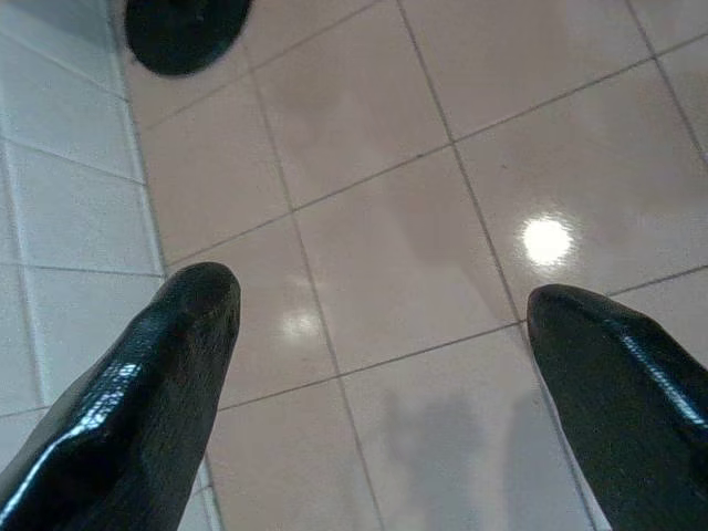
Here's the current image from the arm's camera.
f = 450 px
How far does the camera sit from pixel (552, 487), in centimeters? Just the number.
61.7
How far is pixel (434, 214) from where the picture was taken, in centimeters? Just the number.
71.1
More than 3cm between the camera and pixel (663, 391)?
yes
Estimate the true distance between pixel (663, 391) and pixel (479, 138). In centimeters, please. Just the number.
68.7
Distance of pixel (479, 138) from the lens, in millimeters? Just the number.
698
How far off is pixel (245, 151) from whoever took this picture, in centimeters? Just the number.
85.0
